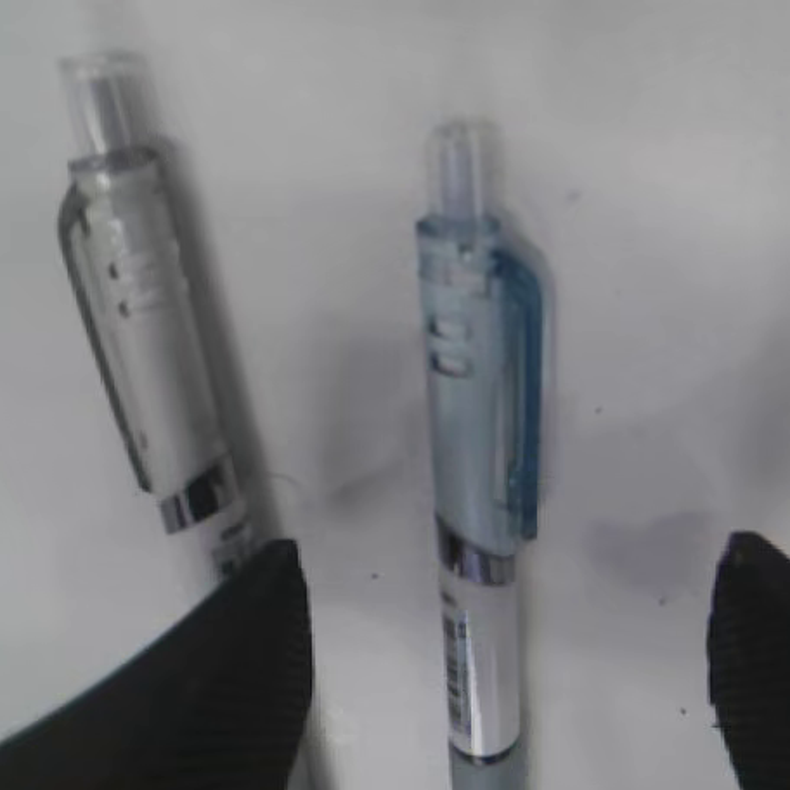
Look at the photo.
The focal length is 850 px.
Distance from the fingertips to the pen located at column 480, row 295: 39 millimeters.
